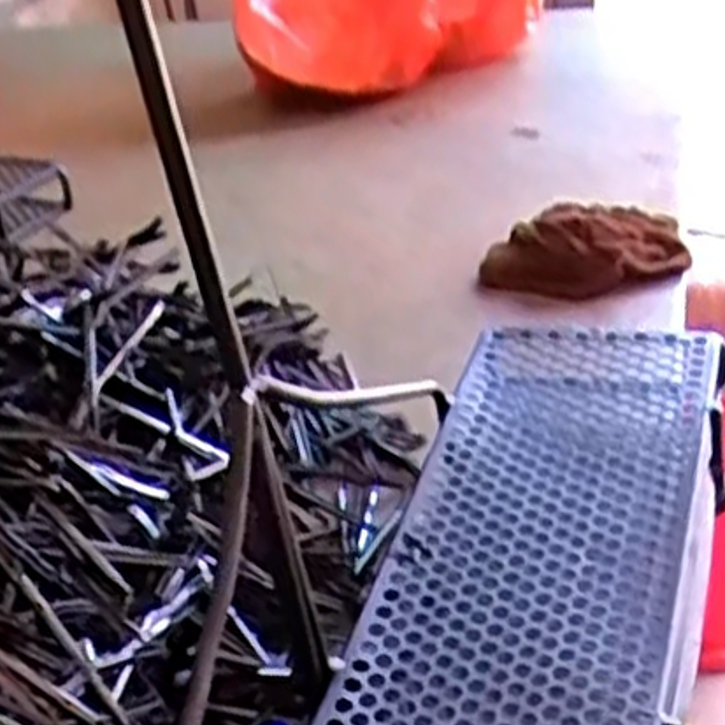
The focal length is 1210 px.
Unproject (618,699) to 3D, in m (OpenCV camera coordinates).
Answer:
(0.105, 0.138, 0.486)

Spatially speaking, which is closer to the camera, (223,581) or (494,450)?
(223,581)

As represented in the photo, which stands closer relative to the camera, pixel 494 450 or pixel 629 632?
pixel 629 632

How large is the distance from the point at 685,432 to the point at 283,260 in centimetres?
44.5

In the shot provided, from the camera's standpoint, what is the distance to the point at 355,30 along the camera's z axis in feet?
3.852

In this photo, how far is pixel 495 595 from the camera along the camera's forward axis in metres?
0.552

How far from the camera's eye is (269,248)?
104.5 cm

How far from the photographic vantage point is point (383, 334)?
0.849m

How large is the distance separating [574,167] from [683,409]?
1.440 feet

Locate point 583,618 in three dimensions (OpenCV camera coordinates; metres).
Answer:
(0.099, 0.114, 0.531)

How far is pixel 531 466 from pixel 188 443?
0.179 metres

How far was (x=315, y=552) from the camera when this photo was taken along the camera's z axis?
701mm

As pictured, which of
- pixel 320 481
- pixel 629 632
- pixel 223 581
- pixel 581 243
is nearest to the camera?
pixel 223 581

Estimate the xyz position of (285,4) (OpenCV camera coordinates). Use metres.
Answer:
(-0.076, -0.351, 1.208)

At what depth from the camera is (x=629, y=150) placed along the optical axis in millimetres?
1048

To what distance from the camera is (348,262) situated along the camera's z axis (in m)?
0.966

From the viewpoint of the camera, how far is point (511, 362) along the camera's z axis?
0.702 m

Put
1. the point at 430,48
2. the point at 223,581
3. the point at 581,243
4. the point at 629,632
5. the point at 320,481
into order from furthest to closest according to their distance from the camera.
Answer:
the point at 430,48 → the point at 581,243 → the point at 320,481 → the point at 629,632 → the point at 223,581

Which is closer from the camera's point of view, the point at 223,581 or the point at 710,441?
the point at 223,581

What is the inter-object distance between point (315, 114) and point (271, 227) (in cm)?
19.8

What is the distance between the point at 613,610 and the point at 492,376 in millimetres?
199

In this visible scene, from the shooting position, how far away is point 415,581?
0.563 metres

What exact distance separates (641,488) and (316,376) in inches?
10.30
